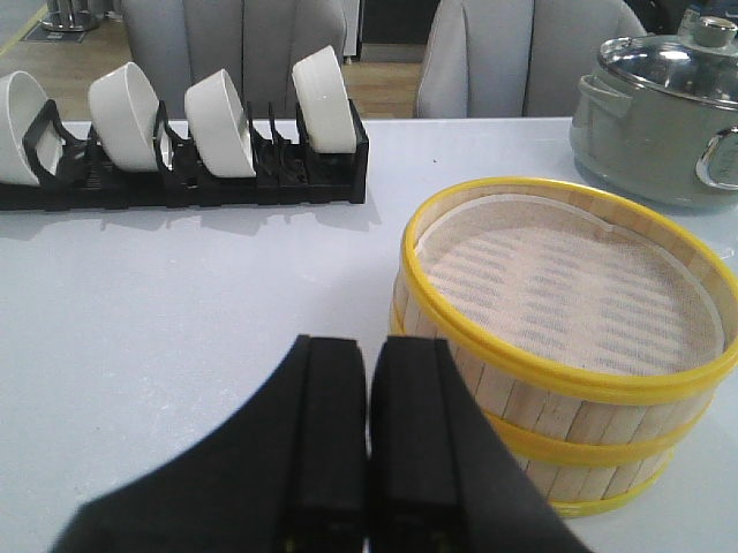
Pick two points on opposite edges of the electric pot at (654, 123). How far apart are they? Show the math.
Real size: about 21.0 cm
Edge pixels: (653, 36), (653, 198)
Apparent size = 198 - 36 = 162 px
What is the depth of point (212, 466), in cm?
7.1
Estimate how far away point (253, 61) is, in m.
1.371
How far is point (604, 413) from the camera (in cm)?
30.5
